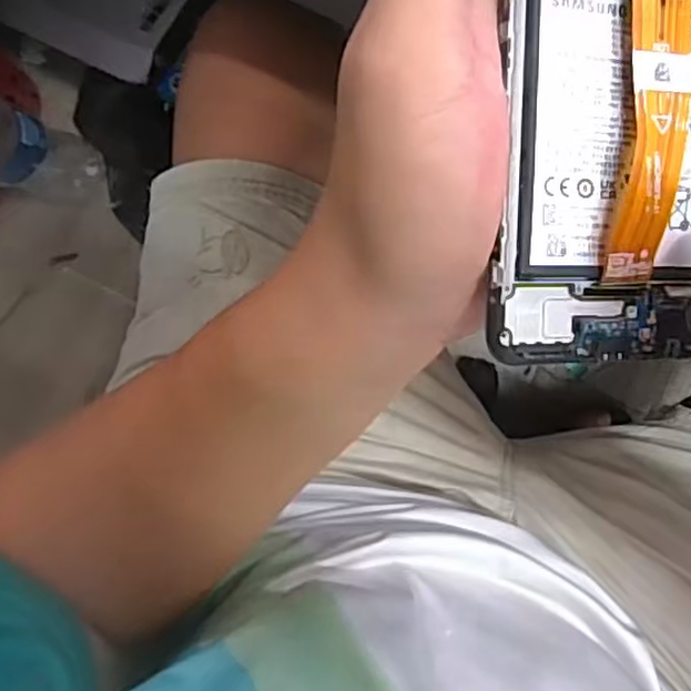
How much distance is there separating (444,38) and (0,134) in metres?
0.725

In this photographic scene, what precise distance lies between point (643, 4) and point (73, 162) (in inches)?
35.78

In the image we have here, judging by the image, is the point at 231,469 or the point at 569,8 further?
the point at 231,469

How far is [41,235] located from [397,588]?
2.601 feet

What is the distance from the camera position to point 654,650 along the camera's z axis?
0.459 m

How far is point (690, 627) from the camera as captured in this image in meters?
0.464

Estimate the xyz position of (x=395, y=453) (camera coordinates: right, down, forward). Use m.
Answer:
(0.035, 0.060, 0.468)

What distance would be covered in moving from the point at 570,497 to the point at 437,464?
9.7cm

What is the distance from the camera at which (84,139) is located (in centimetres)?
96.6

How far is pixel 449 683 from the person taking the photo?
341mm

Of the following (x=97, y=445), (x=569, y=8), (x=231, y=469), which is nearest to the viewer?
(x=569, y=8)

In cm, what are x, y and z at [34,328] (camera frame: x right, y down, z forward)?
(-34.3, -3.3, 93.1)

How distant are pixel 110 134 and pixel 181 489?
0.796m

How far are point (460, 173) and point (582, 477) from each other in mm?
394

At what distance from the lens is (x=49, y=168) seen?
3.161 ft

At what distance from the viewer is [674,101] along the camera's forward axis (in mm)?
183

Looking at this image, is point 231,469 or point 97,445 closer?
point 231,469

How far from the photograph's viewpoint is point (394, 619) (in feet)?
1.139

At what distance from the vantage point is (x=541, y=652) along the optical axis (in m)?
0.377

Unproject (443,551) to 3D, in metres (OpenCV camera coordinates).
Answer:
(0.053, 0.098, 0.393)

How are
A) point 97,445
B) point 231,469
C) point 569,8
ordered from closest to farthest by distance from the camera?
point 569,8
point 231,469
point 97,445

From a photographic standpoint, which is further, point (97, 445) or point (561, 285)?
point (97, 445)

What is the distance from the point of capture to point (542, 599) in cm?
40.2
